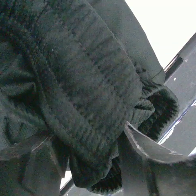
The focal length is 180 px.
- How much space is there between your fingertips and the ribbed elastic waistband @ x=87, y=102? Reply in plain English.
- Straight-line range from the fingertips to the ribbed elastic waistband @ x=87, y=102: 37 millimetres.
